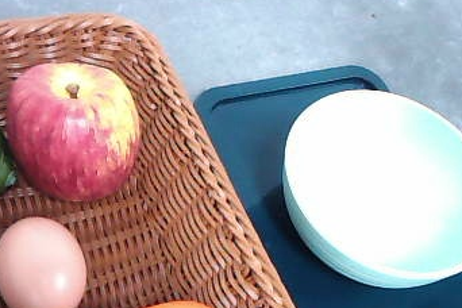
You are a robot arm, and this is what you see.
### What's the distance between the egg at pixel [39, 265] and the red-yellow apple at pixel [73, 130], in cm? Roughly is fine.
roughly 7cm

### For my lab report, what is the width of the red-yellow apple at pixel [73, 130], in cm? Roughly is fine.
roughly 7cm

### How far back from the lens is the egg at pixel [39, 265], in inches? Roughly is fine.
roughly 12in

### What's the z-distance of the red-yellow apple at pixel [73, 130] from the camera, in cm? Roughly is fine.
roughly 31cm

